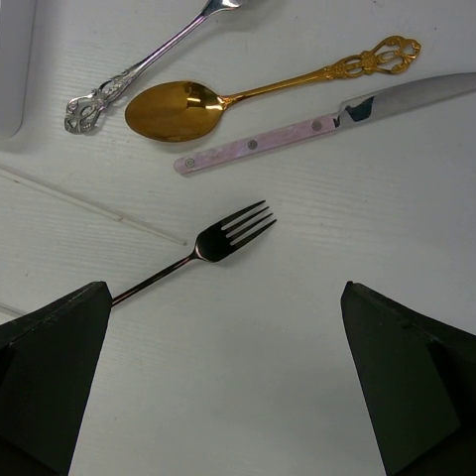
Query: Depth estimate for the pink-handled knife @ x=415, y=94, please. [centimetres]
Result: 26.8 cm
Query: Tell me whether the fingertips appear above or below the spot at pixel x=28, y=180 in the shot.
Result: below
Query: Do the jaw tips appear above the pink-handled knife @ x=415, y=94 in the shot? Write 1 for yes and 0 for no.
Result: 0
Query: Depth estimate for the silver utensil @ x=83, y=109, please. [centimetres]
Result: 28.7 cm
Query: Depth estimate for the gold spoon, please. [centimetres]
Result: 26.0 cm
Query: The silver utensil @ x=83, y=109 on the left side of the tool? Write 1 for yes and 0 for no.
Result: 1
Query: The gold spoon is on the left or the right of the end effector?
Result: left
